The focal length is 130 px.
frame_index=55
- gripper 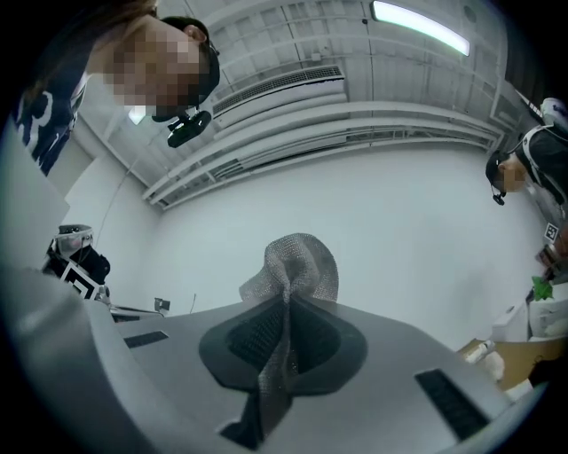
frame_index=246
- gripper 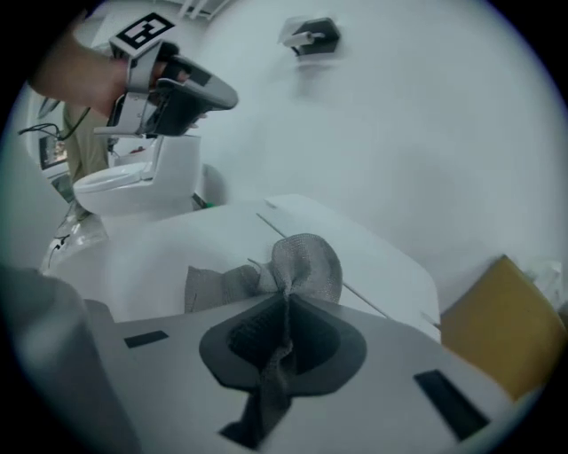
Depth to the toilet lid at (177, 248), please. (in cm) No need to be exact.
approximately 13 cm

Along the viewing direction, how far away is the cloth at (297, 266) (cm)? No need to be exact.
approximately 12 cm

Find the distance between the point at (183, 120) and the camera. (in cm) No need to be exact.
approximately 13 cm

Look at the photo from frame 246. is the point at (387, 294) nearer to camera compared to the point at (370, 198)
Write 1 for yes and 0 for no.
1

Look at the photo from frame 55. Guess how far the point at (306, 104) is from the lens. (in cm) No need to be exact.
approximately 101 cm

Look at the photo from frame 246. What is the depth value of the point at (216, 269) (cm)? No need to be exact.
approximately 13 cm

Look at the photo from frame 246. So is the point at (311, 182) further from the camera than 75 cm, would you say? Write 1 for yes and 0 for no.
0

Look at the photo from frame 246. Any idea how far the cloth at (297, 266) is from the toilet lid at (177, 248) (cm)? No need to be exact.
approximately 14 cm

